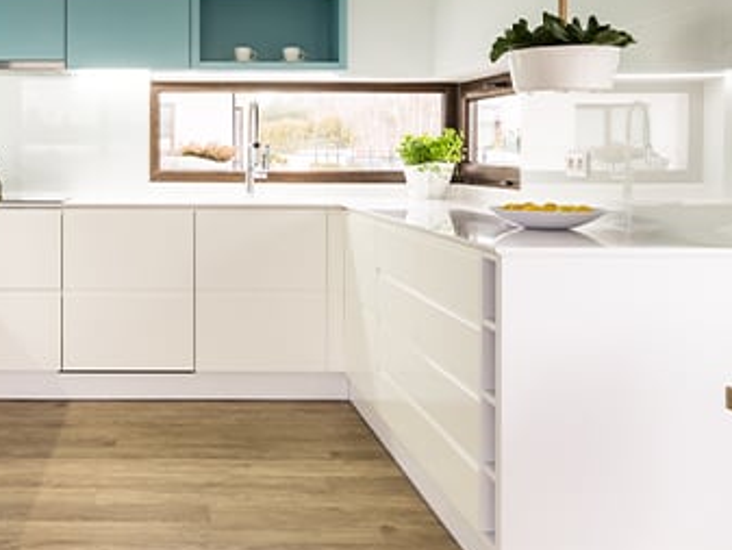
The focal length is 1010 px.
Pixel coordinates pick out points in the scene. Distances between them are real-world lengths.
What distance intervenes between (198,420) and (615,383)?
7.23ft

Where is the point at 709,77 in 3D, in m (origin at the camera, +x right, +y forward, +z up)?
(0.86, 2.63, 0.51)

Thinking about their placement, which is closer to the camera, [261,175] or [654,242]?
[654,242]

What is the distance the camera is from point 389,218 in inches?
144

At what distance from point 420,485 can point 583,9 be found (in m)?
1.65

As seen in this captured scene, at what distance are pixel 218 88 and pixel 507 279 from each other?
290 centimetres

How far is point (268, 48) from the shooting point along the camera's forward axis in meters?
4.99

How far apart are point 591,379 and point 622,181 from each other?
838 mm

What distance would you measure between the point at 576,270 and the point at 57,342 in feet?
8.92

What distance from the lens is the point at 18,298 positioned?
4410 millimetres

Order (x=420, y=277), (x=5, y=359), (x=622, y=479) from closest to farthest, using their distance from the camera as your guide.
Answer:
(x=622, y=479)
(x=420, y=277)
(x=5, y=359)

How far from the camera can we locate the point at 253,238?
4.52 meters

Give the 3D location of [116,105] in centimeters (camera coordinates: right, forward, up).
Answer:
(-126, 491, 85)

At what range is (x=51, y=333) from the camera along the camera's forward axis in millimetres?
4445

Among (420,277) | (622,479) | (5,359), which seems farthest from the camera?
(5,359)

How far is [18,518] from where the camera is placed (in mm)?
3095

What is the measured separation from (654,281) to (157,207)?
99.5 inches

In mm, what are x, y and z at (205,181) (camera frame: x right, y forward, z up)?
(-826, 5073, 481)

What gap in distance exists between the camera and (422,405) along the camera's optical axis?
130 inches

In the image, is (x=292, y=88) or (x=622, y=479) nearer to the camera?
(x=622, y=479)

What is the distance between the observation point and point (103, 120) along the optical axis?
4.91 metres

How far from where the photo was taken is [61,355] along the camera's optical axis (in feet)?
14.6
